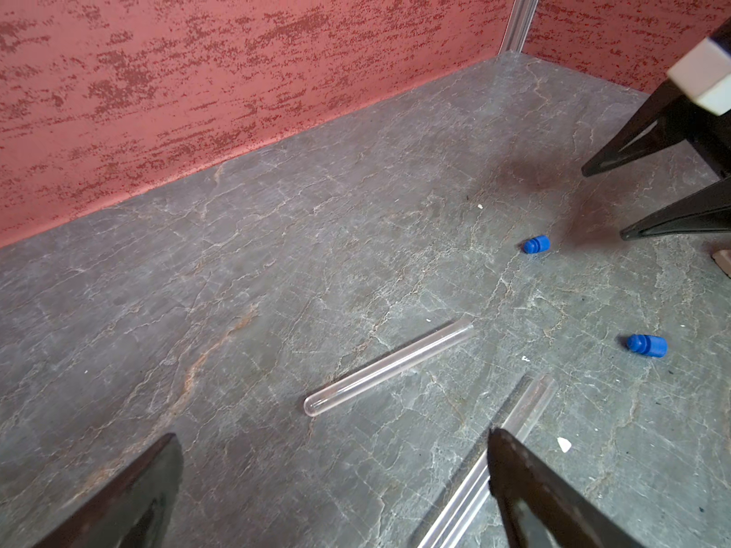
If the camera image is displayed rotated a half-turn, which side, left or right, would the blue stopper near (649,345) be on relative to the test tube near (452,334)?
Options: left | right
left
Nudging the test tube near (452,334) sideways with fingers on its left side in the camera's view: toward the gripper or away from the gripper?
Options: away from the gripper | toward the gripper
away from the gripper
